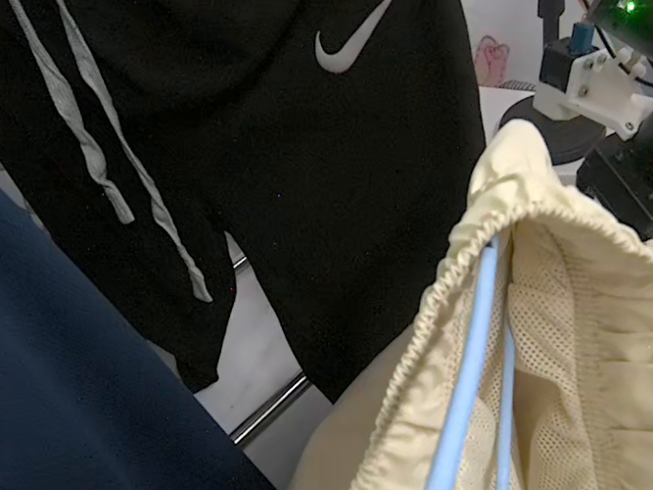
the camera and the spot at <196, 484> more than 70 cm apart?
No.
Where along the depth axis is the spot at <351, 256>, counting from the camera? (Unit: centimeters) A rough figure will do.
Approximately 43 cm.
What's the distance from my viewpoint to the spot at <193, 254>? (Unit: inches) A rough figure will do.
Depth: 19 in.
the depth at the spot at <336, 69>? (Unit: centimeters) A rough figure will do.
About 34 cm.
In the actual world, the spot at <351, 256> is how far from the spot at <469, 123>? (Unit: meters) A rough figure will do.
Around 0.14 m, point to point.
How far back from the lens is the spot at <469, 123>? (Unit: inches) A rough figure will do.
It's 12 in away.
